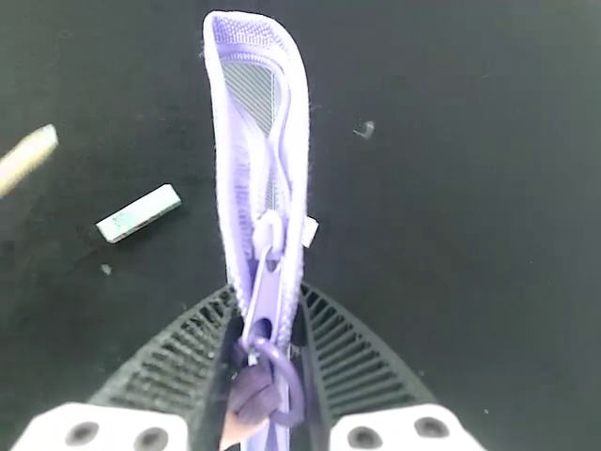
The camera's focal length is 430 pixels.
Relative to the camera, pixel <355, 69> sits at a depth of 386 mm.
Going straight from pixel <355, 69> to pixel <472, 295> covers 222 mm.
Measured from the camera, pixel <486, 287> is 360 mm away.
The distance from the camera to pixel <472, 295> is 357 mm.
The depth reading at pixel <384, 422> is 76 mm.
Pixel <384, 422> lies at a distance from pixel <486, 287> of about 320 mm.
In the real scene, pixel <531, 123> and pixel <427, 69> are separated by 111 mm, point to point.
